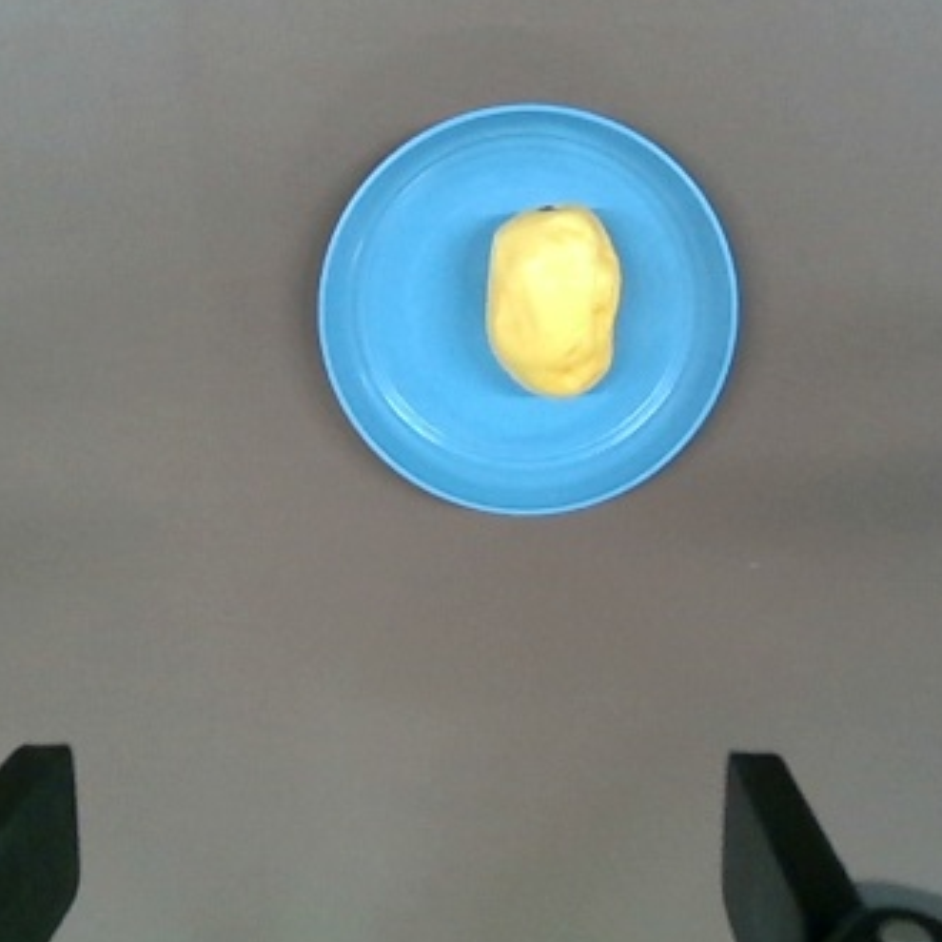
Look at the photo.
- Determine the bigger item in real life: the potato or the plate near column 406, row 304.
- The plate
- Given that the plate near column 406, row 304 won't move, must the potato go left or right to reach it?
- Left
